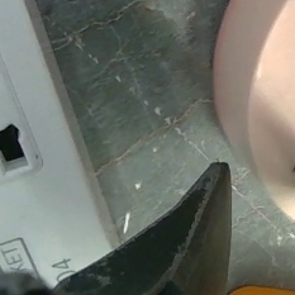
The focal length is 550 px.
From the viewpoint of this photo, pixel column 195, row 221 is 10.2 cm away.
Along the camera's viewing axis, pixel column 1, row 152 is 12.9 cm out.
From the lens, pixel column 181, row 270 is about 8.1 cm away.
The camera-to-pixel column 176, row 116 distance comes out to 16.3 cm.
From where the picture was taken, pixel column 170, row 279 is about 7.6 cm away.
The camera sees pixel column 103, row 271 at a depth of 8.3 cm.
